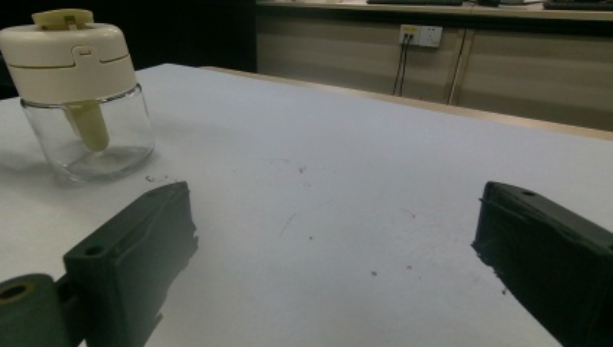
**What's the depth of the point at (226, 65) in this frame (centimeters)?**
124.5 cm

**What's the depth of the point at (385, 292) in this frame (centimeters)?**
16.9 cm

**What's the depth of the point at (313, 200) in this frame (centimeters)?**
24.2 cm

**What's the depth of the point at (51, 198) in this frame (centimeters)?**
24.2 cm

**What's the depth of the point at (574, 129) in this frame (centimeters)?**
40.8 cm

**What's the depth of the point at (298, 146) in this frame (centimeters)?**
31.9 cm

